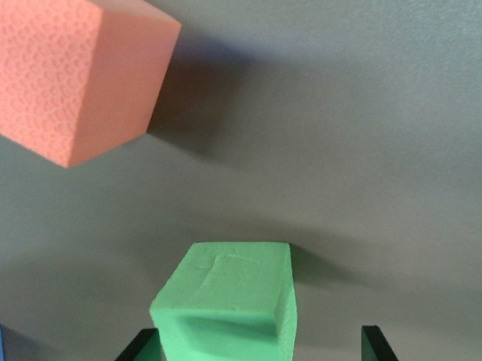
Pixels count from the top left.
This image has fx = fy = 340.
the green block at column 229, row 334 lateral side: Left
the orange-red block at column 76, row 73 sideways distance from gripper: Left: 0.058 meters
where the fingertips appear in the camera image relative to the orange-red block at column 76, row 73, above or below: Below
